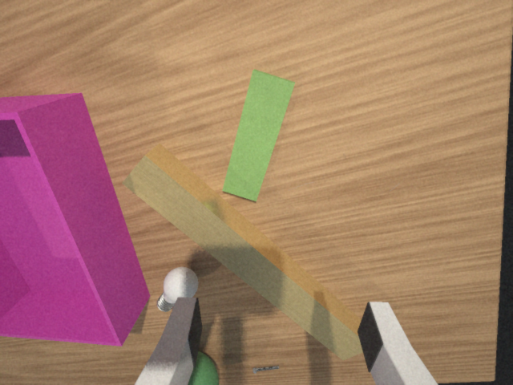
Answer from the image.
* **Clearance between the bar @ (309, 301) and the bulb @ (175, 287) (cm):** 3
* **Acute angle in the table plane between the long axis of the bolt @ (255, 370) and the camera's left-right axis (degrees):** 23
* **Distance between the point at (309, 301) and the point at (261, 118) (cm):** 13
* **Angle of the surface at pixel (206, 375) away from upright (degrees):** 0
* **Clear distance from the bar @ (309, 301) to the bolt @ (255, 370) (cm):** 7
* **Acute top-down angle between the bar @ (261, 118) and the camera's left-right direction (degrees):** 74
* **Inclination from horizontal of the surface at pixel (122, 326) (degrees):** 90
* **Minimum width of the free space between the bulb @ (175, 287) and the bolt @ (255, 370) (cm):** 11
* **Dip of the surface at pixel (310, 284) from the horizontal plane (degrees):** 90
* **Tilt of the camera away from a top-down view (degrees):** 30
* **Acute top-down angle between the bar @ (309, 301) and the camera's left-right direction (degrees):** 44
